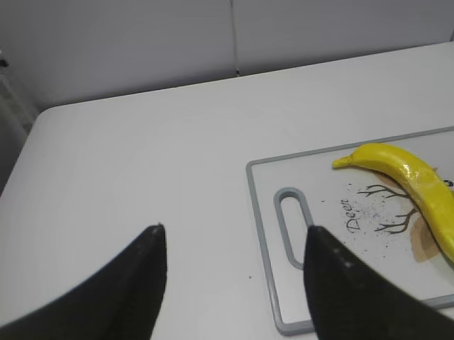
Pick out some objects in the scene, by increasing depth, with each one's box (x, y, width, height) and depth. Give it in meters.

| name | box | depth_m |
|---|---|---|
| white cutting board | [249, 131, 205, 193] | 0.375 |
| yellow banana | [333, 143, 121, 119] | 0.387 |

